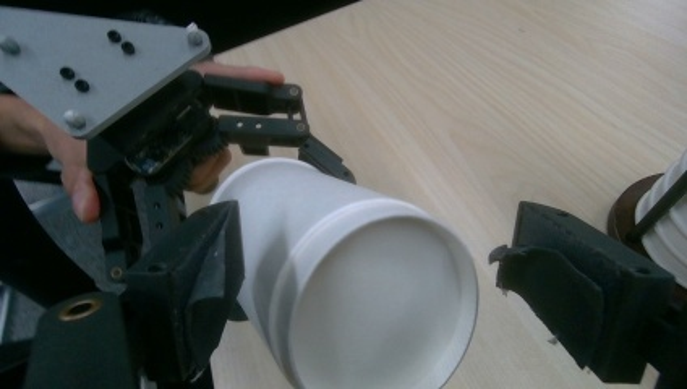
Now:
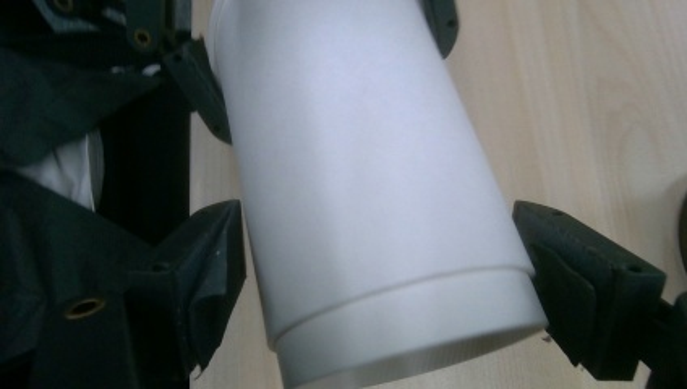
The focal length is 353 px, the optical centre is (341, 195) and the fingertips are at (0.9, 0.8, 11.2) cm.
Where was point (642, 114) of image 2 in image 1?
[536, 185]
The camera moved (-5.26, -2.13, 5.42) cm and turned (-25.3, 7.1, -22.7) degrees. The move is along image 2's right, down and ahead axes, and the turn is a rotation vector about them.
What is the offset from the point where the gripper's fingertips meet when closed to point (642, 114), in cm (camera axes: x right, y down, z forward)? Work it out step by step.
Match in image 1: (536, 185)
Lens distortion: small
Without the rotation = (536, 185) rotated by (25.3, -7.1, 22.7) degrees = (513, 99)
Parallax in x = 513 - 642 = -129 px
Pixels from centre = 513 - 341 = 172 px
Depth = (focal length * move right - pixels from centre * move ahead) / parallax = (353 * (-5.26) - 172 * 5.42) / (-129) = (-1856.78 - 932.24) / (-129) = -2789.02 / (-129) = 21.6 cm
Right of the camera: about 18.6 cm
Down from the camera: about -5.0 cm
Offset = (right, down, depth) - fingertips = (18.6, -5.0, 21.6) - (0.9, 0.8, 11.2) = (17.7, -5.8, 10.4) cm
Between the fingers? no
